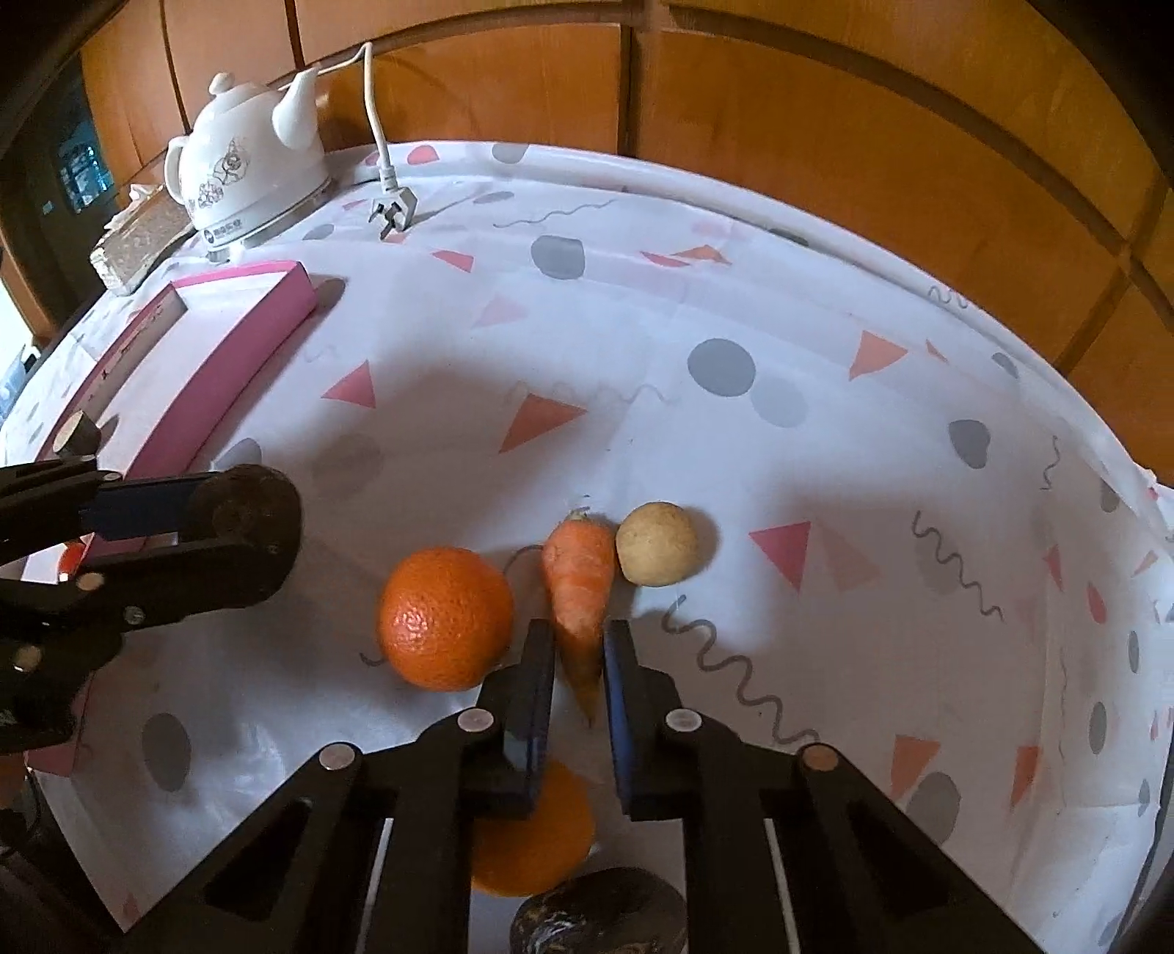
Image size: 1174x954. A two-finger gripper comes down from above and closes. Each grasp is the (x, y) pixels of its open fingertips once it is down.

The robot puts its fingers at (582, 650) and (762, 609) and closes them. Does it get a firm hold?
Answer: No

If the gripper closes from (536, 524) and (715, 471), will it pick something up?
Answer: No

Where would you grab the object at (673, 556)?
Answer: [[585, 520], [723, 584]]

